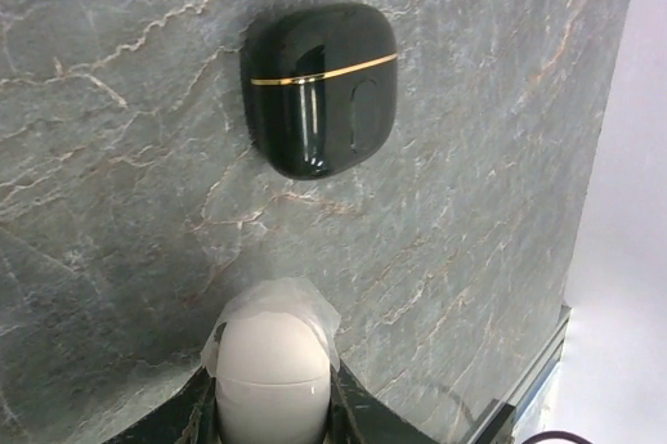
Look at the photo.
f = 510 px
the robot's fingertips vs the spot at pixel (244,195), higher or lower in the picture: Lower.
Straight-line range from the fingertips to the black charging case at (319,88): 7.6 cm.
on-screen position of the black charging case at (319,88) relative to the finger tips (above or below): Above.
